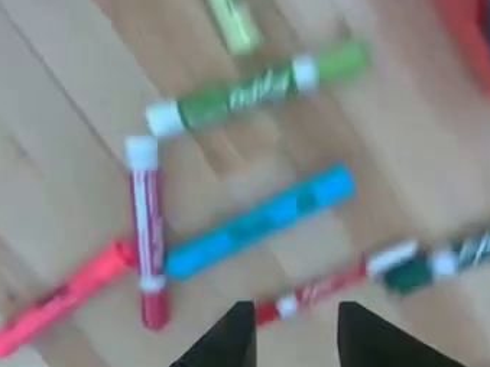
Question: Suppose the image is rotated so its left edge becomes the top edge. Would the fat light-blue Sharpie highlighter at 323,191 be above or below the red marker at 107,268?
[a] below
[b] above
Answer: a

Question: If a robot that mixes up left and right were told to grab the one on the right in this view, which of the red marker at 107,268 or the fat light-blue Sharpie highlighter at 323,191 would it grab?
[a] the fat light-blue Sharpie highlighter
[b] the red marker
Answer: b

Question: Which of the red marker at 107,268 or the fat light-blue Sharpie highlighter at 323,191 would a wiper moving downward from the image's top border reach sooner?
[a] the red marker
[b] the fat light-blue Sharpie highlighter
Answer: b

